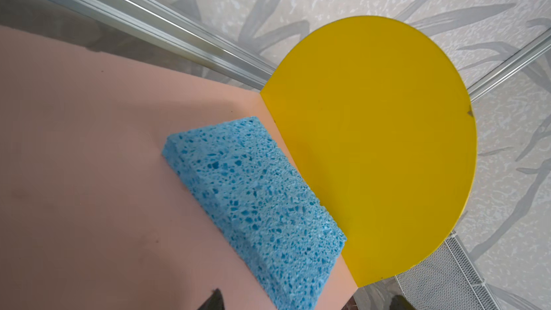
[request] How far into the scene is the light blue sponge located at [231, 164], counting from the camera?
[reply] It's about 0.138 metres away.
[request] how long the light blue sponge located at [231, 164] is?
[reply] It's about 0.119 metres long.
